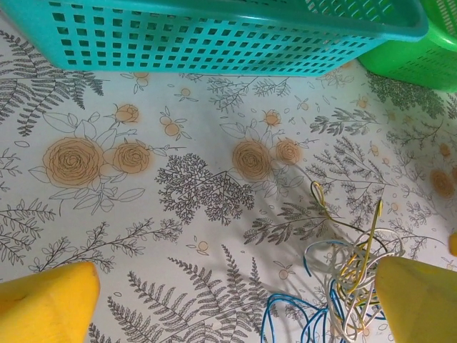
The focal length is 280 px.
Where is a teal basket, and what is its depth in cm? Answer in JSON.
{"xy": [280, 37], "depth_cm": 21.8}
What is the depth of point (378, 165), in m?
0.316
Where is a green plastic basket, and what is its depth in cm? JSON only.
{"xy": [425, 62], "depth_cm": 32.5}
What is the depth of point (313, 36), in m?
0.225
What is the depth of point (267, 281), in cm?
22.6
